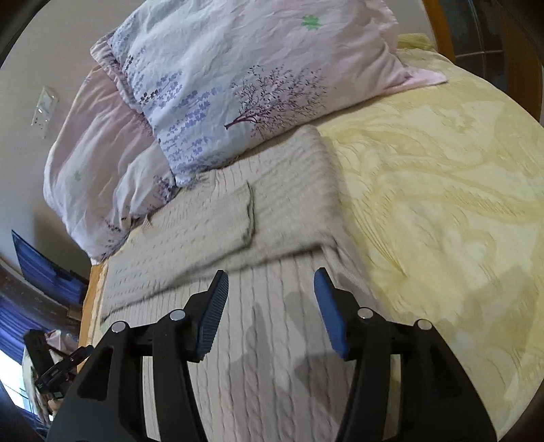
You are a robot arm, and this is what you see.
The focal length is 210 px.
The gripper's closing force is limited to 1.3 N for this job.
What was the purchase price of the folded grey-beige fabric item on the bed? The photo cannot show its price.
How much extra depth does the point at x=249, y=265 have over the point at x=426, y=244 in centimetres? Answer in JSON. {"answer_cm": 6.8}
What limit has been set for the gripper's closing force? The closing force is limited to 1.3 N.
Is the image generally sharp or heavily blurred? It is generally sharp.
In terms of distance from the camera, does the point at x=417, y=71 exceed the point at x=134, y=290? Answer in JSON. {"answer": false}
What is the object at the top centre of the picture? It is a white pillow printed with a blue and purple plant pattern.
Depth to the pillow @ x=258, y=74, please. [centimetres] Answer in JSON. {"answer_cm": 20.2}
Identify whichever of the point at x=395, y=97 and the point at x=421, y=117 lies farther from the camera. Answer in JSON. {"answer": "point at x=395, y=97"}
